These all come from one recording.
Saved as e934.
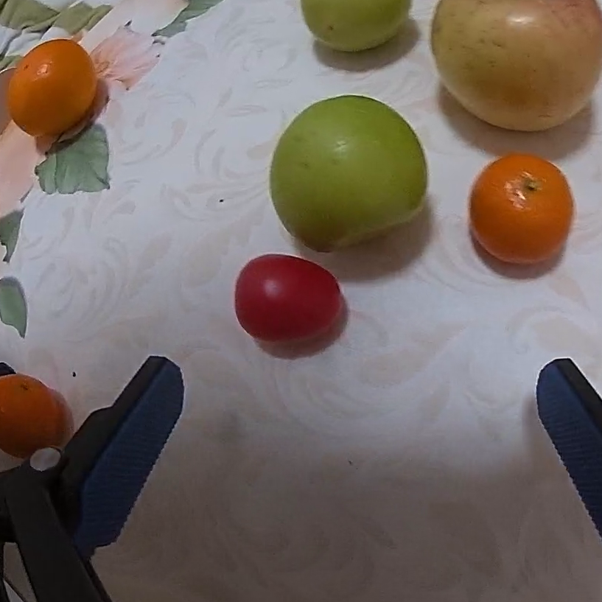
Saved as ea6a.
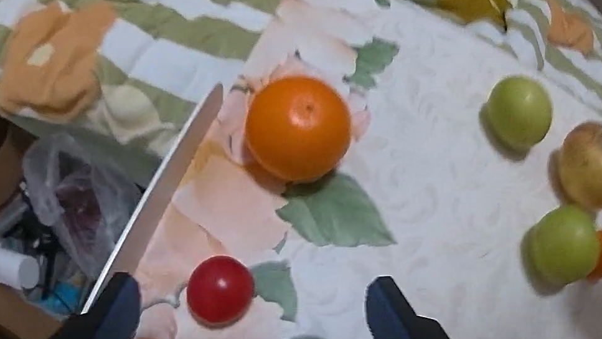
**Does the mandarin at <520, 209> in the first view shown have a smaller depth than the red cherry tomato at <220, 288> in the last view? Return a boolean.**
True

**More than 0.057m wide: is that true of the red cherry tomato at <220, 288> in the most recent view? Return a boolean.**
False

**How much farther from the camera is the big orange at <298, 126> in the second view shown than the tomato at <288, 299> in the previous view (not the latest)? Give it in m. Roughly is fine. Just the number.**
0.05

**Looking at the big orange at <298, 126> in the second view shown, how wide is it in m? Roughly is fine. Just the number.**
0.06

